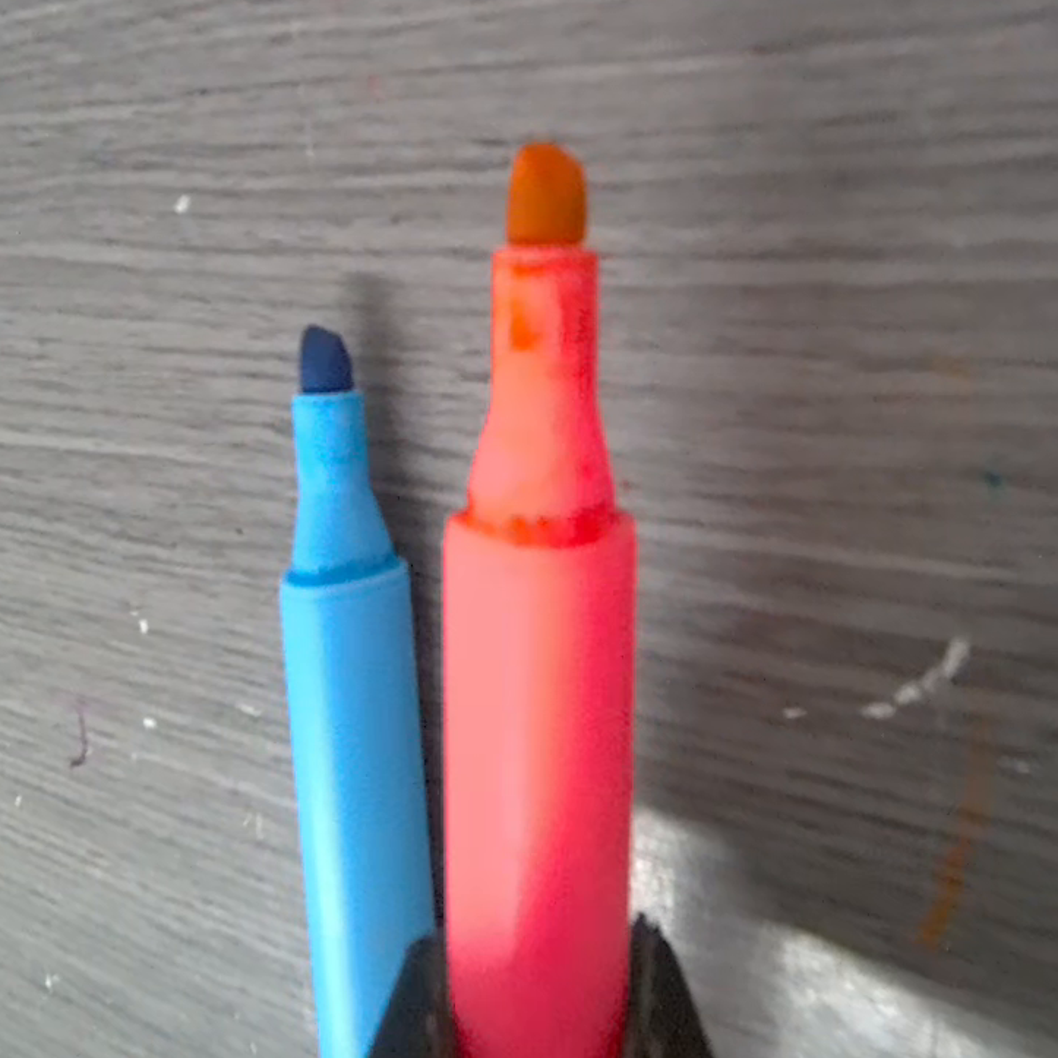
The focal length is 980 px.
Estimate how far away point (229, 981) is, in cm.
14.6
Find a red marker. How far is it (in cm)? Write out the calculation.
Position in the image: (542, 539)
Edges: (444, 717), (631, 717)
Size in pixels = 631 - 444 = 187 px
True size: about 1.4 cm
Distance from the camera = focal length * true size / size in pixels = 980 * 1.4 / 187 = 7.3 cm
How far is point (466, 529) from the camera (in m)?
0.073
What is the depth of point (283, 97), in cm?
11.6
